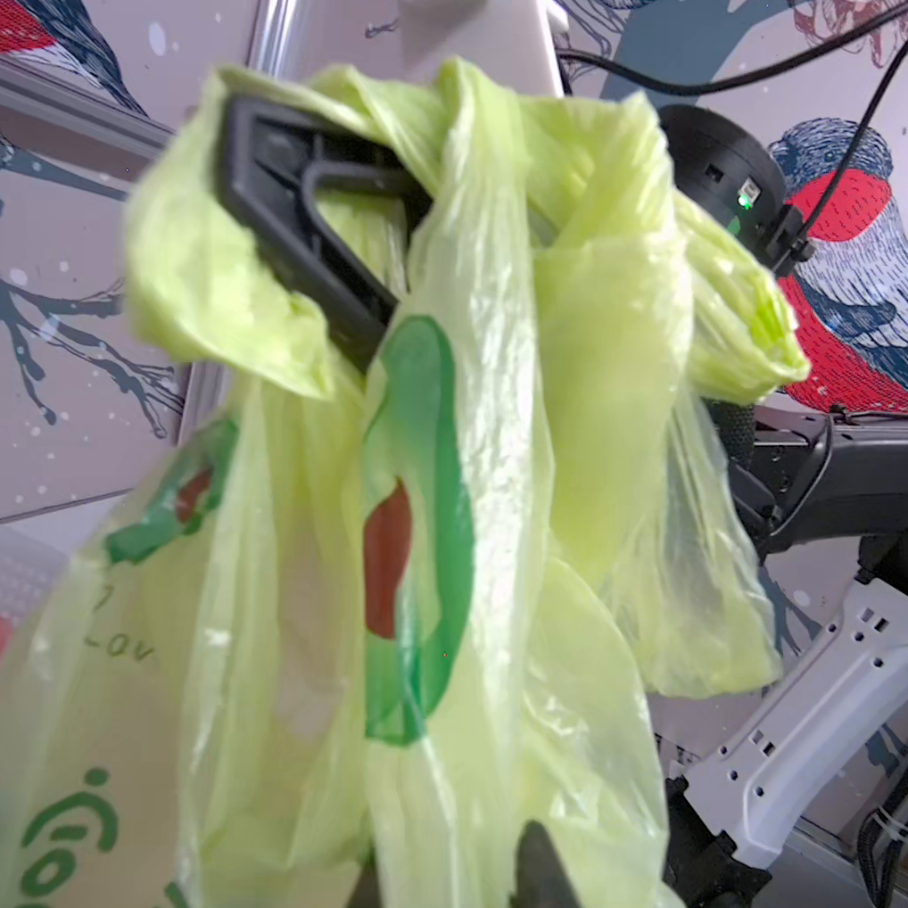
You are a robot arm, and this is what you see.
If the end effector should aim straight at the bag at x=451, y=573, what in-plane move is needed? 0.0 inches to the left, then 1.8 inches up
